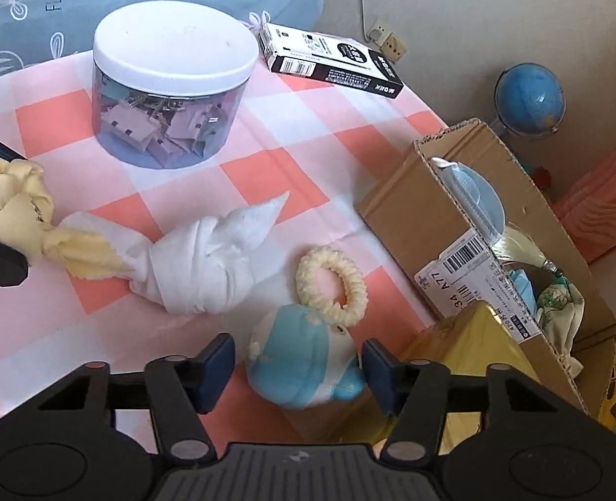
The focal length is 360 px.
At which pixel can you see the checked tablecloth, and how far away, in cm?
(291, 157), 26.0 cm

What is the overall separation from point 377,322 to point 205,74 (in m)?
0.168

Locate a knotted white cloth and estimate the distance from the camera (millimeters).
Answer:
(207, 261), 155 millimeters

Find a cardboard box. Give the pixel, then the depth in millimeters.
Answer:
(470, 235), 191 millimeters

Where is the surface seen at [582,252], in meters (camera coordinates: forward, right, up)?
(0.655, 0.613, -0.001)

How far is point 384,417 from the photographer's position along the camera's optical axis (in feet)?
0.411

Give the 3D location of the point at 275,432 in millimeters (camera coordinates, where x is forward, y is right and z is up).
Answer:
(158, -15, -86)

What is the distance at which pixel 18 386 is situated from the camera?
11.5cm

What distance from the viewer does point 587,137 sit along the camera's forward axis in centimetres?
84.3

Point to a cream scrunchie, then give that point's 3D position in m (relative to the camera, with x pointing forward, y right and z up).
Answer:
[333, 286], at (0.209, 0.015, -0.020)

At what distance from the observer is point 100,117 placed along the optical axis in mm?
185

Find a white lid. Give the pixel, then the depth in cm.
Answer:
(167, 82), 15.7 cm

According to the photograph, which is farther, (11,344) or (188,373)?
(11,344)

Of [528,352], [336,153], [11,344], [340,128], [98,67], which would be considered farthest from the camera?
[340,128]

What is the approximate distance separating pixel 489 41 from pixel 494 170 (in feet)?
3.181

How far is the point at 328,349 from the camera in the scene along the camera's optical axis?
142 millimetres

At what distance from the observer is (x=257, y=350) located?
14.3 cm

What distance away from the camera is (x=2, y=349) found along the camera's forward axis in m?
0.118

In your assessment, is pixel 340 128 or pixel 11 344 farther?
pixel 340 128

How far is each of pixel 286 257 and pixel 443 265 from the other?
94 mm

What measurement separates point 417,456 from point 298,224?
184mm

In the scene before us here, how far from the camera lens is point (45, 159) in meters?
0.176
